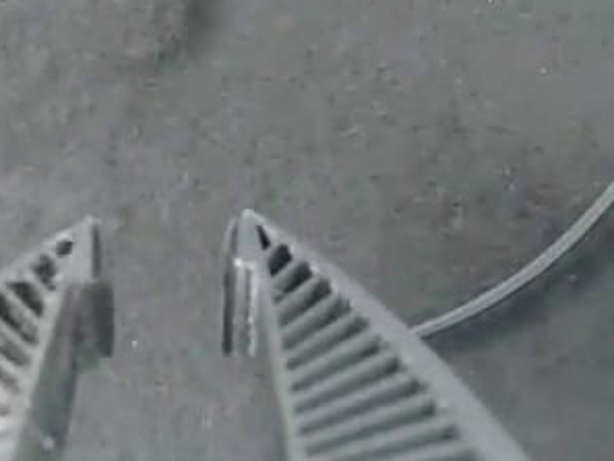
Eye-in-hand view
**Question:** The point at 104,201 — depth in centimeters? Reply in plain English.
**Answer:** Roughly 20.7 centimeters.

**Question:** how far away is the point at 592,156 from the camera in this shot
(Unit: centimeters) Reply in plain English.
**Answer:** Looks like 20.0 centimeters.

**Question:** Distance of the point at 592,156 relative to the point at 592,247 in centimeters? Reply in plain English.
**Answer:** It's about 1.9 centimeters.

**Question:** Of the point at 11,333 and the point at 596,433, which has the smaller depth? Reply in plain English.
**Answer:** Going with the point at 11,333.

**Question:** What's the distance to the point at 116,280 from the camera position in centimeters? Reply in plain English.
**Answer:** The camera is 20.1 centimeters from the point at 116,280.

**Question:** Guess how far the point at 195,7 is from the lens. (Unit: centimeters) Reply in plain English.
**Answer:** Its depth is about 22.0 centimeters.

**Question:** The point at 592,247 — depth in centimeters? Reply in plain English.
**Answer:** Roughly 19.4 centimeters.

